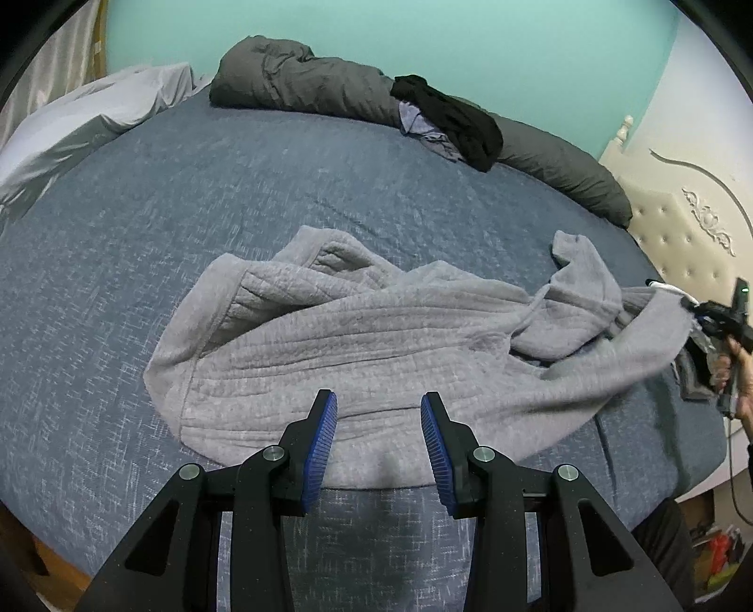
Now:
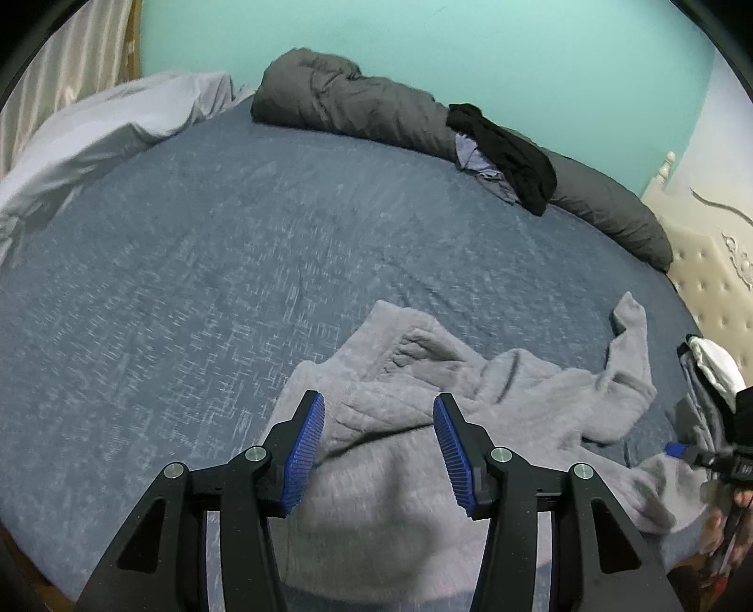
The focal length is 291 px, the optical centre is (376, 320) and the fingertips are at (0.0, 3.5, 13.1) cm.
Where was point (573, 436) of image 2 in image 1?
[498, 339]
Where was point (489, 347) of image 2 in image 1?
[412, 265]
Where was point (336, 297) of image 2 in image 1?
[271, 229]
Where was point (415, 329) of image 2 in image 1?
[331, 241]
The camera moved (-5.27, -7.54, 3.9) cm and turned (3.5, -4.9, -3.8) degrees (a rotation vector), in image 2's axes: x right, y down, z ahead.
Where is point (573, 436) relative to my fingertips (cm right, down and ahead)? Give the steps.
Match in image 1: (498, 339)
Lens distortion: too large to triangulate
Depth by eye ≈ 23.6 cm
Right of the camera ≈ 20.8 cm
Down from the camera ≈ 12.2 cm
From the fingertips = (right, down, depth) - fingertips = (20.8, 12.2, 23.6) - (0.0, 3.5, 13.1) = (20.8, 8.7, 10.5) cm
Would closing now pinch that exact spot? no
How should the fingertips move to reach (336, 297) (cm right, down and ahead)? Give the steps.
Match in image 1: (271, 229)
Lens distortion: too large to triangulate
Depth by eye ≈ 31.1 cm
Right of the camera = (x - centre x) * depth / focal length = (336 - 376) * 31.1 / 291 = -4.3 cm
Down from the camera = (y - centre y) * depth / focal length = (297 - 320) * 31.1 / 291 = -2.5 cm
From the fingertips = (right, down, depth) - fingertips = (-4.3, -2.5, 31.1) - (0.0, 3.5, 13.1) = (-4.3, -6.0, 18.0) cm
Would closing now pinch that exact spot? no
